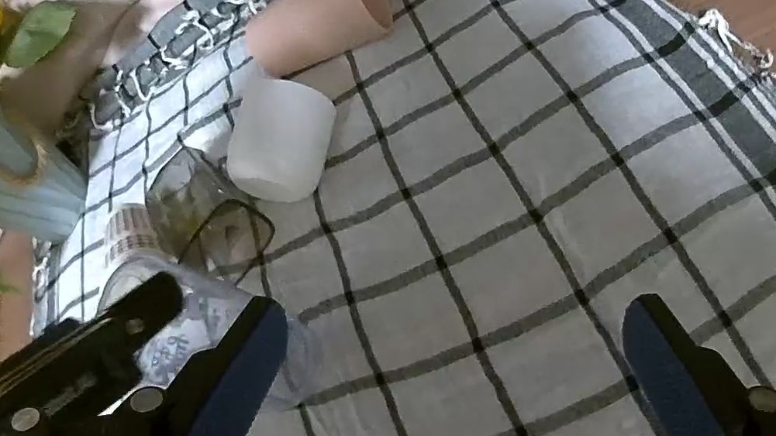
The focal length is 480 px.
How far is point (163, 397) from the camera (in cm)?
7.0
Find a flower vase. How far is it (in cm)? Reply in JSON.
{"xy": [40, 187], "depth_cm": 36.4}
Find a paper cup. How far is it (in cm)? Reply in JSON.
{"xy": [337, 8], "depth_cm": 32.5}
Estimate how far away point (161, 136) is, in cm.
41.9
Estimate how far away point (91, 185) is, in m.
0.43
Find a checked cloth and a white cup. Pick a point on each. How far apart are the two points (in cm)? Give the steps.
Checked cloth: pixel (548, 152), depth: about 27.5 cm
White cup: pixel (285, 120), depth: about 28.4 cm
Offset in the image plane: about 16.1 cm
Depth offset = 28.4 - 27.5 = 0.9 cm
Distance = sqrt(offset in the image plane^2 + depth offset^2) = sqrt(16.1^2 + 0.9^2) = 16.1 cm
